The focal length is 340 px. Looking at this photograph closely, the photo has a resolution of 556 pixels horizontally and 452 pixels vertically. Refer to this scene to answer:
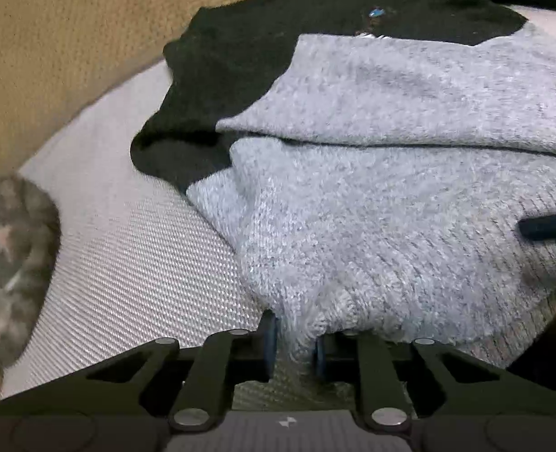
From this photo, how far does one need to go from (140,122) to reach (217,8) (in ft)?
0.800

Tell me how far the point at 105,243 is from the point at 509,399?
26.9 centimetres

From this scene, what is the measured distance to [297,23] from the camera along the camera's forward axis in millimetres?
348

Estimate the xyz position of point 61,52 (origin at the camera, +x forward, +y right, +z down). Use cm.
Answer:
(46.3, -39.2, -31.4)

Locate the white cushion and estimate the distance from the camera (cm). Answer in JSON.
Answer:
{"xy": [125, 251], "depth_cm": 23.3}

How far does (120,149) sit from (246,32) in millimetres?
194

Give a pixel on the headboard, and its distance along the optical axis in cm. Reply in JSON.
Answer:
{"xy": [49, 47], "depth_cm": 44.6}

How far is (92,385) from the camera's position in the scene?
0.223ft

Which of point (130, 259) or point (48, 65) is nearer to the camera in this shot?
point (130, 259)

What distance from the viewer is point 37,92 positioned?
48.1 cm

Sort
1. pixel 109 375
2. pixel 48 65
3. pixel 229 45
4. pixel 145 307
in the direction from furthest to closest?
pixel 48 65
pixel 229 45
pixel 145 307
pixel 109 375

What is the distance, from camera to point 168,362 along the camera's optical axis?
0.084 metres

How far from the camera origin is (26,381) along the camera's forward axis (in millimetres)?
203

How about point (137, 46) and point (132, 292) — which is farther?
point (137, 46)

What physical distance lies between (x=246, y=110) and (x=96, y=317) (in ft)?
0.642

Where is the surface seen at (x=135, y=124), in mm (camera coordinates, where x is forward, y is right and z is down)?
(335, -155, -110)

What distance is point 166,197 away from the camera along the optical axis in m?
0.251

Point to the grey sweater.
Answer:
[388, 206]

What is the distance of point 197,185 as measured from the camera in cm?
23.7

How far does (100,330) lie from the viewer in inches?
7.98
